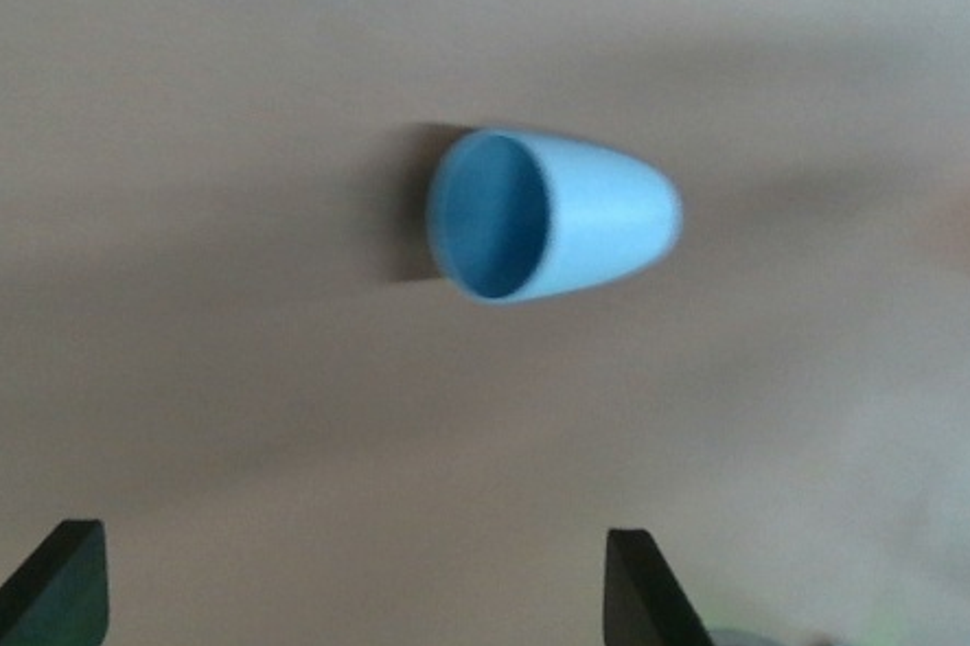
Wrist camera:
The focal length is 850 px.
Suppose you drive the end effector forward by 9 cm. Would you still come up short of the light-blue cup seen at (574, 233)? -> Yes
how much to move the arm left or right and up or down so it lines up with the light-blue cup seen at (574, 233)
Roughly is fine. -> Right 8 cm, up 5 cm
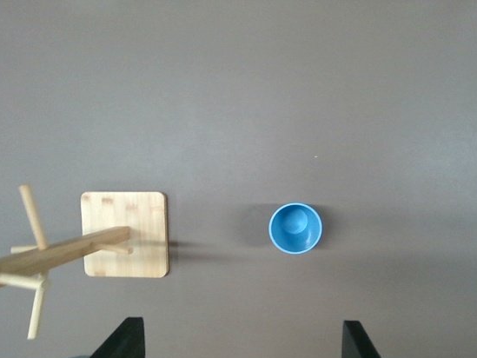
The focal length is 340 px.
Suppose you drive the end effector forward by 66 cm. Would you still come up short of the light-blue cup seen at (295, 223)? -> No
how much to move the arm left or right and up or down so it lines up with the light-blue cup seen at (295, 223)
Roughly is fine. -> Right 6 cm, up 0 cm
